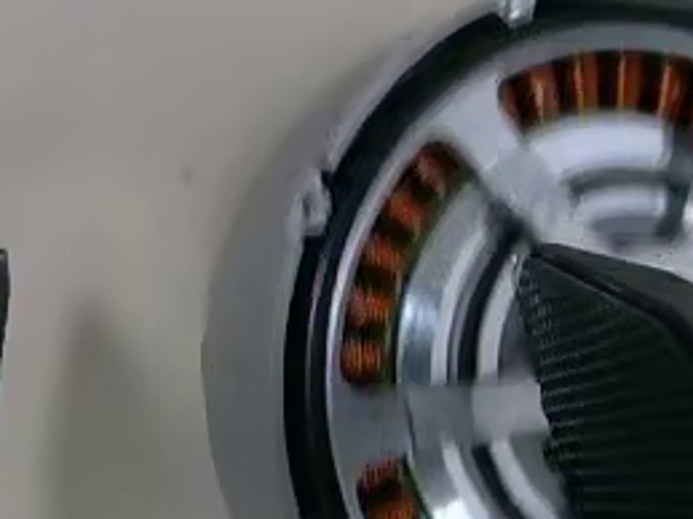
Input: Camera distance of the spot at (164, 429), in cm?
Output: 12.7 cm
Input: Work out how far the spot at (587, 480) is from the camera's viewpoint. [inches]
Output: 3.8 in
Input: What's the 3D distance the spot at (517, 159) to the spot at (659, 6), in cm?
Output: 2.4 cm
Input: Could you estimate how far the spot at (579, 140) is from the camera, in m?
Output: 0.125 m
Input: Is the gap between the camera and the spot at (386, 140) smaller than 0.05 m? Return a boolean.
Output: false
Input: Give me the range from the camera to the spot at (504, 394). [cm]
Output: 12.4 cm
